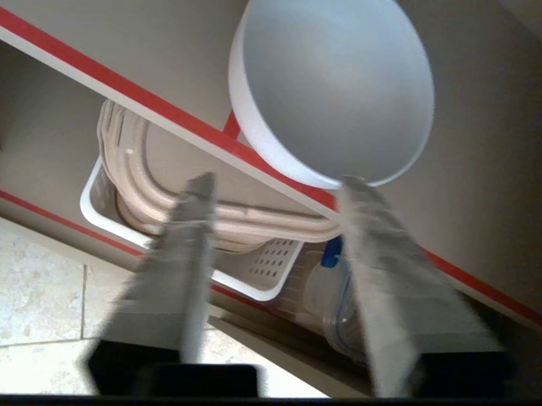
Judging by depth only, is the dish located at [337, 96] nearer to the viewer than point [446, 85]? Yes.
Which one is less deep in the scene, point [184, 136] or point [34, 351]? Point [184, 136].
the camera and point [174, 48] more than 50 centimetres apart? No.
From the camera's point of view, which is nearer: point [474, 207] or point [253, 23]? Point [253, 23].
